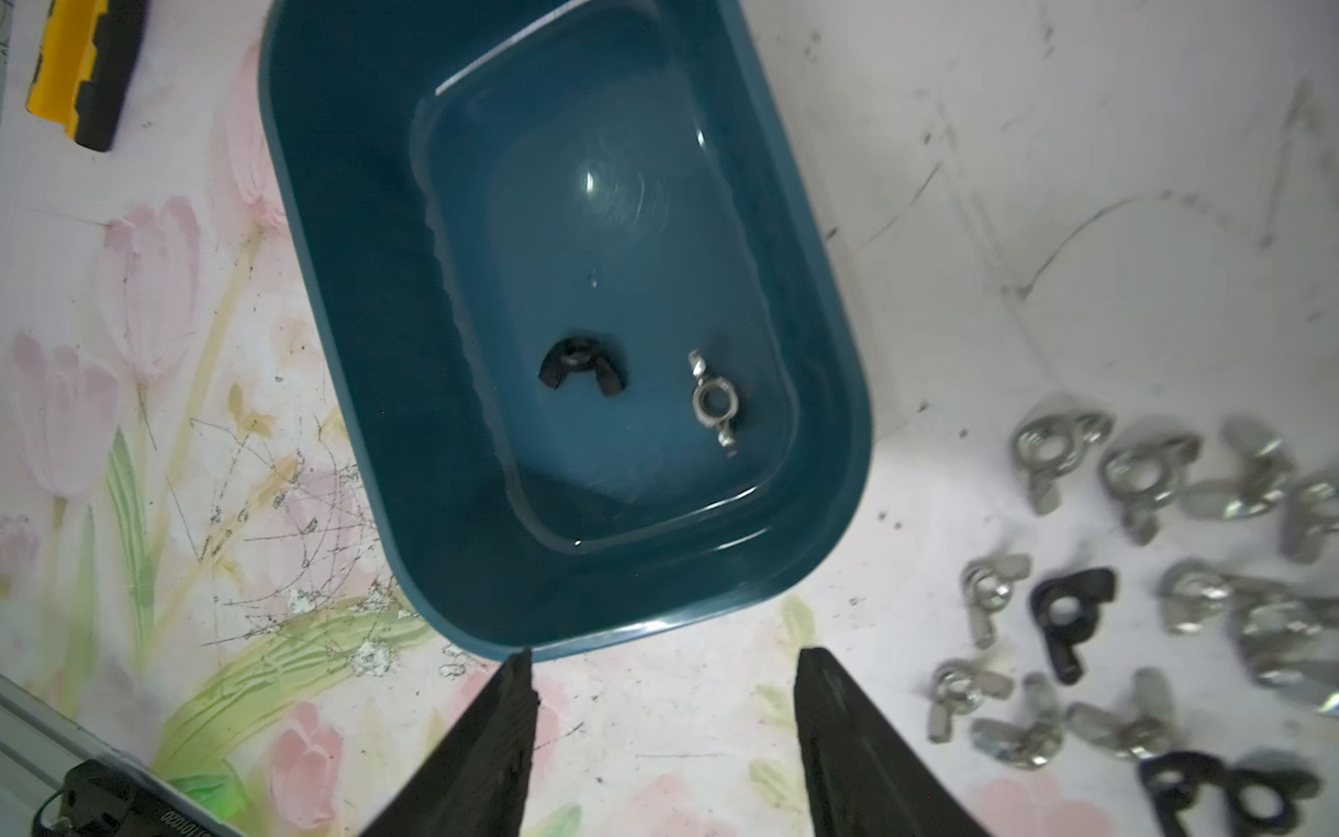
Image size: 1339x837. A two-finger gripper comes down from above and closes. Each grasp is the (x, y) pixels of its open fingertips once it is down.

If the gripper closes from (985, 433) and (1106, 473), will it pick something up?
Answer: Yes

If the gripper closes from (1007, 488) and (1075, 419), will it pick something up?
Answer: No

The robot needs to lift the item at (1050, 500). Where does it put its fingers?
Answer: [[992, 420], [1107, 515]]

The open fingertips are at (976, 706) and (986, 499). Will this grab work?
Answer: No

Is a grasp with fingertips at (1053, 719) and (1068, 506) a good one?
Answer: Yes

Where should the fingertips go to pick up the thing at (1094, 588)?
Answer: [[1064, 714], [1066, 513]]

